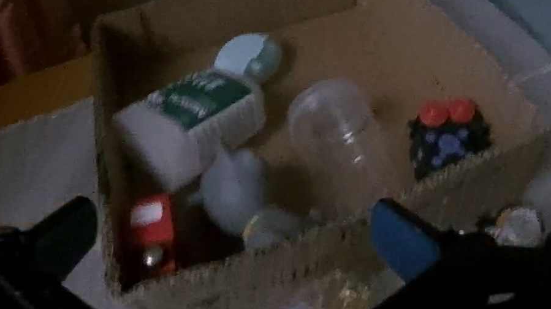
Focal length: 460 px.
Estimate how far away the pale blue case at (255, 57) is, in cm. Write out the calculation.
Real size: about 4.9 cm
Opposite edges: (223, 45), (278, 66)
Apparent size = sqrt((278 - 223)^2 + (66 - 45)^2) = 59 px
Distance = focal length * real size / apparent size = 460 * 4.9 / 59 = 38.2 cm
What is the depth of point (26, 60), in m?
0.59
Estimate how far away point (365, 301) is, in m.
0.23
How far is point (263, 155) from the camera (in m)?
0.32
